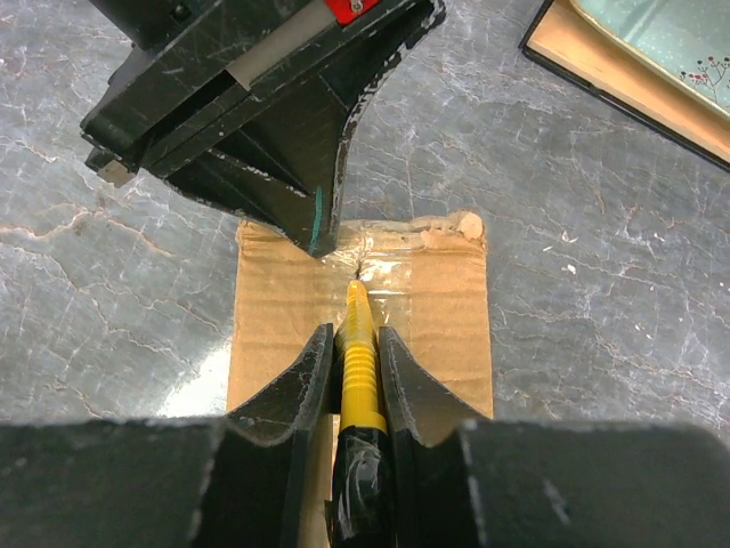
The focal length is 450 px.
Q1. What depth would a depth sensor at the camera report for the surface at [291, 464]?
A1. 0.051m

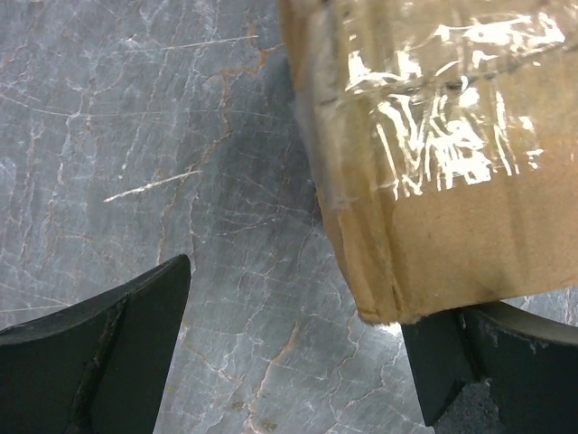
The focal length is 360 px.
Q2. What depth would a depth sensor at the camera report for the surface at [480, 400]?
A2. 0.079m

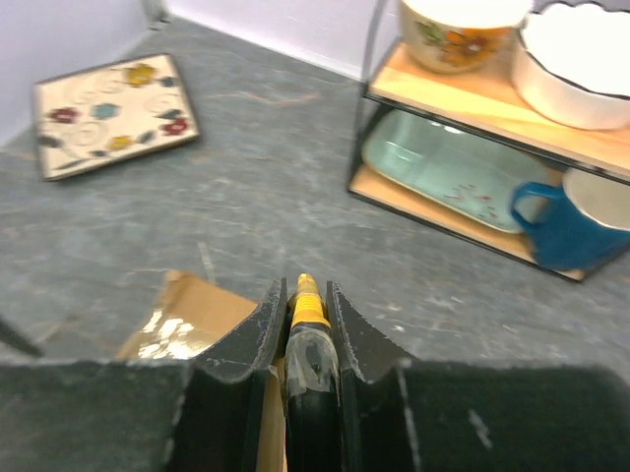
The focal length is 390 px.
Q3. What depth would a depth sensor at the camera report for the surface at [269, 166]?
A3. 0.534m

